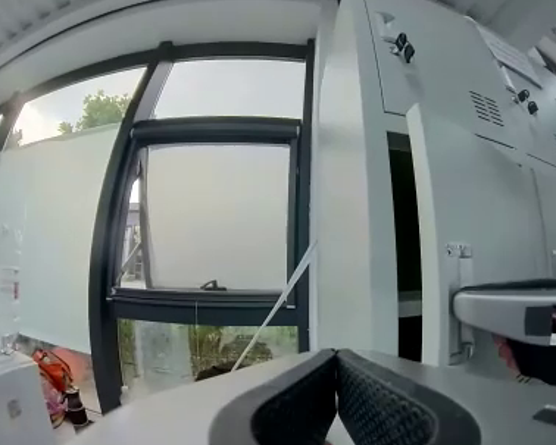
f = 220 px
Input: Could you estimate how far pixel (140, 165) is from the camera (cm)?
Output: About 111.0 centimetres.
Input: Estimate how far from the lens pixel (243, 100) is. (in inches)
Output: About 46.7 inches.
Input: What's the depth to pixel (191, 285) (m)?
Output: About 1.066 metres.
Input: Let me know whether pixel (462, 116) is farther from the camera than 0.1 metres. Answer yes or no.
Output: Yes.
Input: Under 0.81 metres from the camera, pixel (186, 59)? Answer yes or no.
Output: No.
